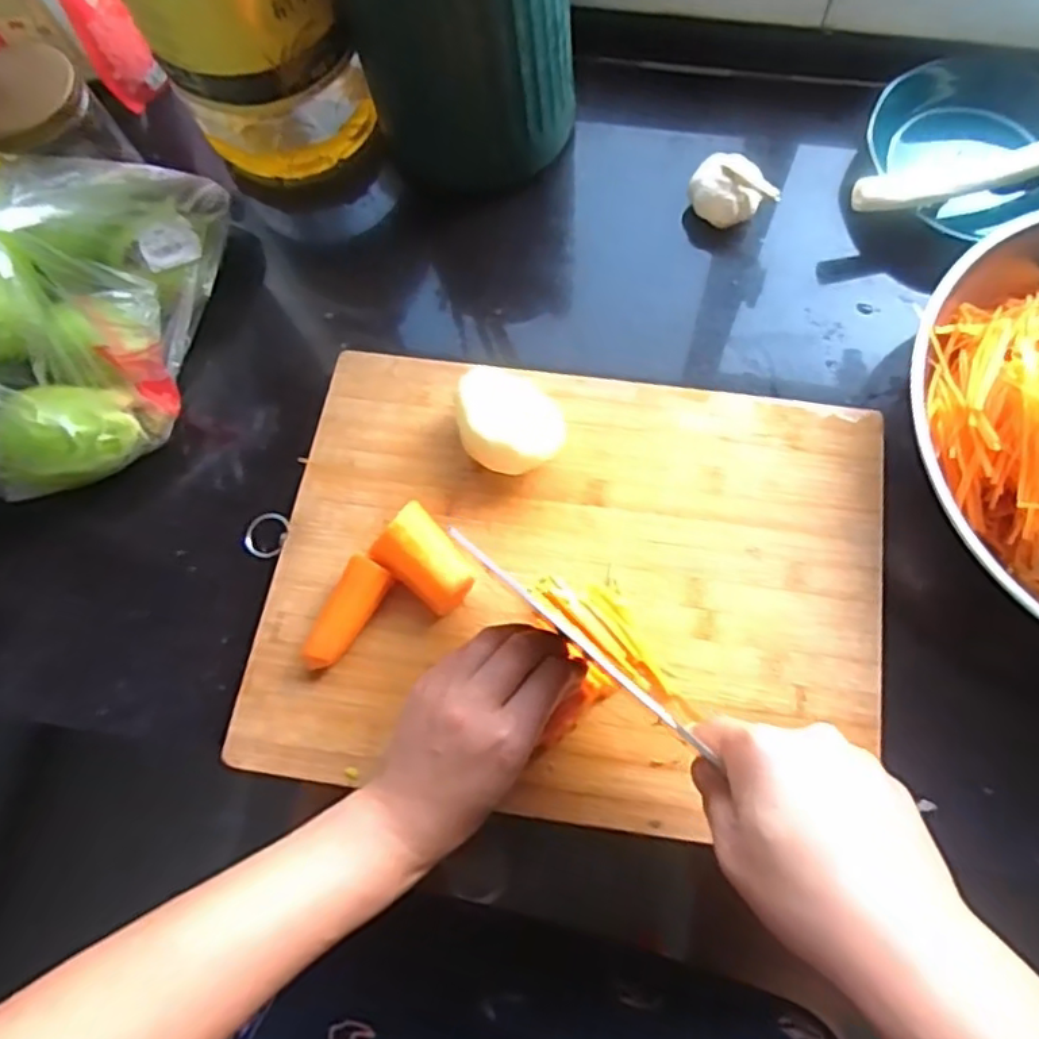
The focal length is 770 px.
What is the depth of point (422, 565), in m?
0.44
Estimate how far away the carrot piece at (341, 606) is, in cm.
46.1
